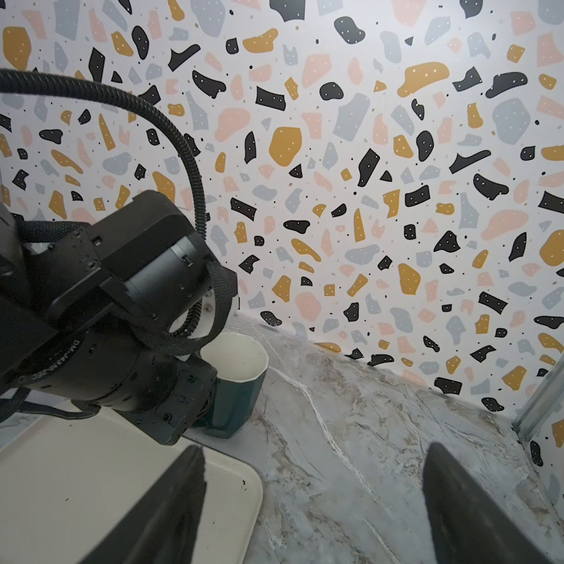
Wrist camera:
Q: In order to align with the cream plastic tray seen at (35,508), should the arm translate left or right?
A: Left.
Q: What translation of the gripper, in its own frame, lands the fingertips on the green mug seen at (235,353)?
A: Left 106 millimetres / down 195 millimetres / forward 286 millimetres.
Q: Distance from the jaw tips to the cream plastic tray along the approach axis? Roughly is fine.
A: Around 119 millimetres.
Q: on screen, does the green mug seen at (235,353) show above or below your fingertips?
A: Above.
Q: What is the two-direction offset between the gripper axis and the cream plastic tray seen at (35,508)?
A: Left 265 millimetres / down 232 millimetres.
